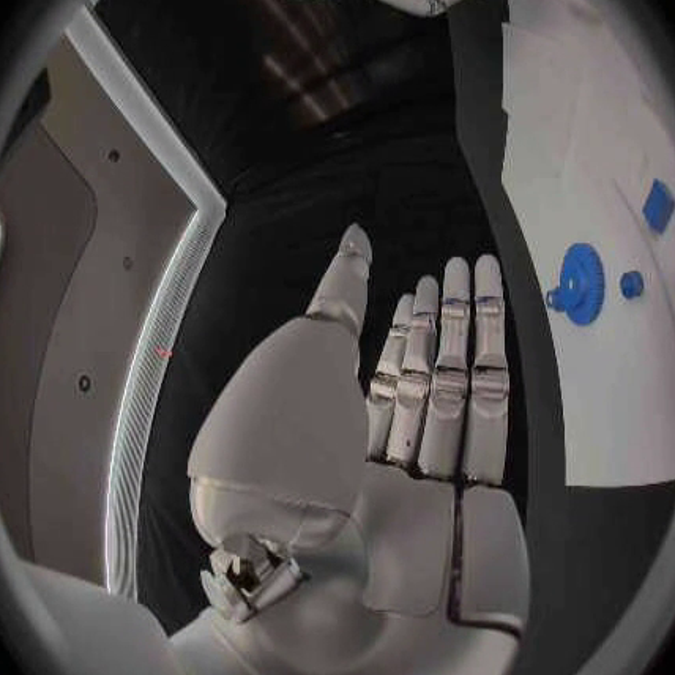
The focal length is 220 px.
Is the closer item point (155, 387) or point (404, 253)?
point (404, 253)

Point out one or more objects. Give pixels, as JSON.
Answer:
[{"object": "gear", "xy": [578, 284]}]

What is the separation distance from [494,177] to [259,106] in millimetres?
1377

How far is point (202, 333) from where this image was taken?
3.836 ft

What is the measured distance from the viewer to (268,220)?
1256mm

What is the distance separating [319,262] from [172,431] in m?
1.176

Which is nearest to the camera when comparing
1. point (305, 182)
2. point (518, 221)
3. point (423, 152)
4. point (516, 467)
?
point (518, 221)

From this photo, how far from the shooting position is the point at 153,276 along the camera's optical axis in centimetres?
115.9

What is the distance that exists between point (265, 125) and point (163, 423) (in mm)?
1694

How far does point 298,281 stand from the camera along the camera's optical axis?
963 millimetres

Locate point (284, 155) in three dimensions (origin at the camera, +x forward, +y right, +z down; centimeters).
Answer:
(124.0, -36.1, -99.5)

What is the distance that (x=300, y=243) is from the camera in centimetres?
104.8

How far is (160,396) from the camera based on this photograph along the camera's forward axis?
1.193 metres

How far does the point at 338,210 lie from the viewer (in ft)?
3.340

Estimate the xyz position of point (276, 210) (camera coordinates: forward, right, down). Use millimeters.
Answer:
(1254, -390, -652)

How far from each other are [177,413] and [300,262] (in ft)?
3.377

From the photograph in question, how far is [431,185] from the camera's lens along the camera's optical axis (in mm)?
841
